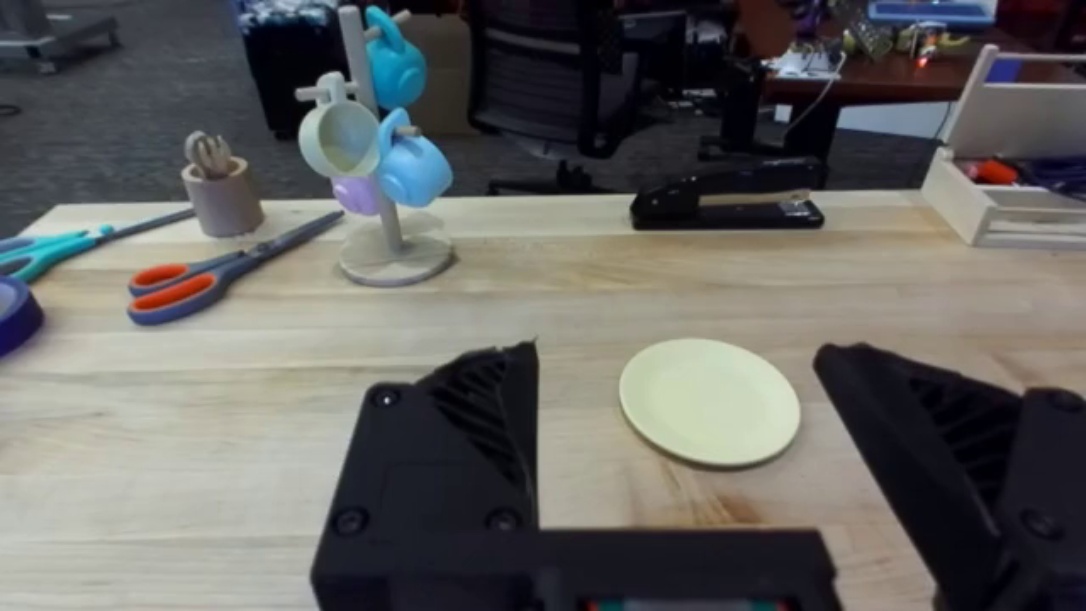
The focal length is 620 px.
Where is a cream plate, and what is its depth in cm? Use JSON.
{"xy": [708, 401], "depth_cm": 40.7}
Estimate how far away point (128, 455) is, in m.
0.380
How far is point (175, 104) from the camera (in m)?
3.668
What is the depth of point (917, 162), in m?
2.835
